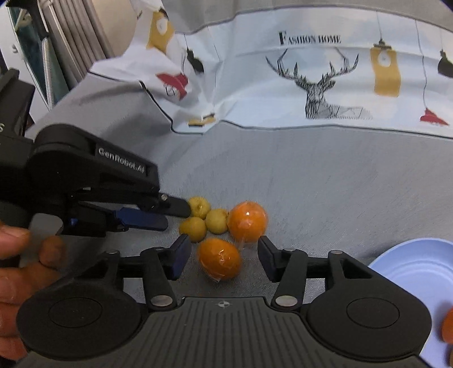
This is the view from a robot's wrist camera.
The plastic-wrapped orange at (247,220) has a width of 0.037 m.
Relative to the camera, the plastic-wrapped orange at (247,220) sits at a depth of 0.189 m.
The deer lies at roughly 0.341 m from the camera.
